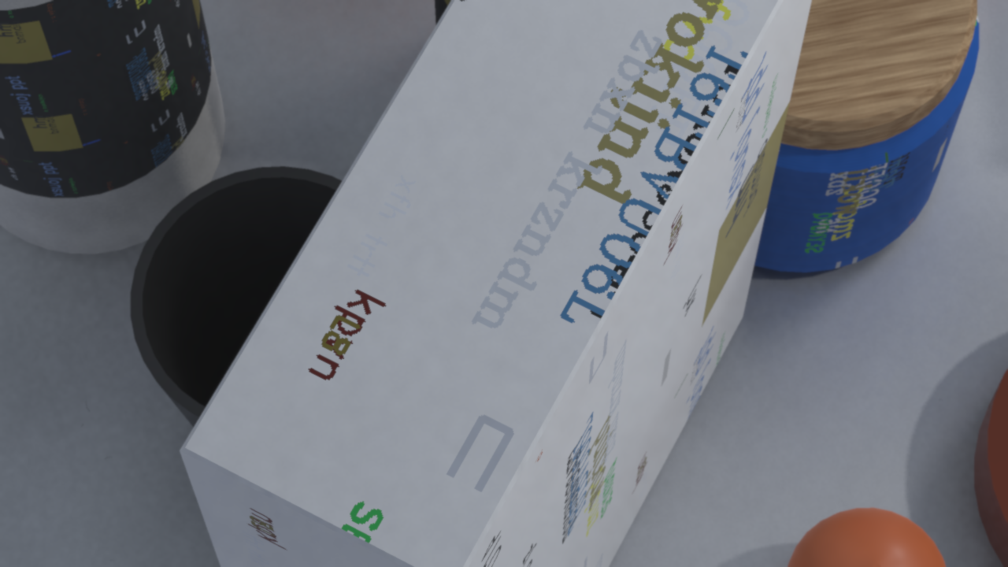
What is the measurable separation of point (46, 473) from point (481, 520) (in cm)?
27.3

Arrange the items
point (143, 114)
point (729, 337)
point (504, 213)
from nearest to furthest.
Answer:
point (504, 213) → point (143, 114) → point (729, 337)

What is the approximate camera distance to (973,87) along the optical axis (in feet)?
2.645

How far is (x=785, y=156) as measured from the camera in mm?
715

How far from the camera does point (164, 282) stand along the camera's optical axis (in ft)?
2.307

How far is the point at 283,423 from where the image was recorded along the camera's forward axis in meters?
0.527

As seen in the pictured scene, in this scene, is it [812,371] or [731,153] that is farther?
[812,371]

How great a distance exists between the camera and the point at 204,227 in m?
0.707

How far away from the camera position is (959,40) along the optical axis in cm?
70.7

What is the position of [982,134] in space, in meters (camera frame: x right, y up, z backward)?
(0.136, 0.043, -0.801)

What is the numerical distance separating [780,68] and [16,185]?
238 mm

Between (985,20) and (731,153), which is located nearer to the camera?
(731,153)

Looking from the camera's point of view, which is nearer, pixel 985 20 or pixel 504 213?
pixel 504 213

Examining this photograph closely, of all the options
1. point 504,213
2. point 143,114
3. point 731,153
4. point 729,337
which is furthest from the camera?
point 729,337

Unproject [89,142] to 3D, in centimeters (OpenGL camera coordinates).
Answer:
(-10.6, 3.6, -72.1)

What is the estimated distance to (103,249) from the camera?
2.578 ft

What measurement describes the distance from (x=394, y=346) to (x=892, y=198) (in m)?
0.248

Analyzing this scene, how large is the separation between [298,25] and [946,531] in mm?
235

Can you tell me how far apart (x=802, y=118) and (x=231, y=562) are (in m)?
0.197

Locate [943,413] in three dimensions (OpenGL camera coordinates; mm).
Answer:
(120, -36, -770)

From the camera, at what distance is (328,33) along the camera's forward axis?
2.667 feet

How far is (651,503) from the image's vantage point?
0.761m

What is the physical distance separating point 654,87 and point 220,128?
0.864 feet
